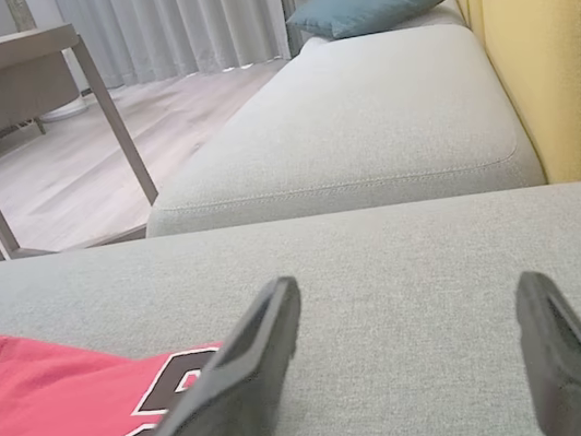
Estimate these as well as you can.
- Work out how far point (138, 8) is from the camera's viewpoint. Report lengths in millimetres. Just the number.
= 4052
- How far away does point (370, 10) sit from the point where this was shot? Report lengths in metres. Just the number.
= 1.689
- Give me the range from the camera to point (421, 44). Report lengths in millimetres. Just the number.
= 1317
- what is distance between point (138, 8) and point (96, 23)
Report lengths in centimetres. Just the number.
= 34.3
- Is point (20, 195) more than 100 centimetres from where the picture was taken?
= yes
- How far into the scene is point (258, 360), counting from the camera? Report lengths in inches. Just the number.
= 3.5
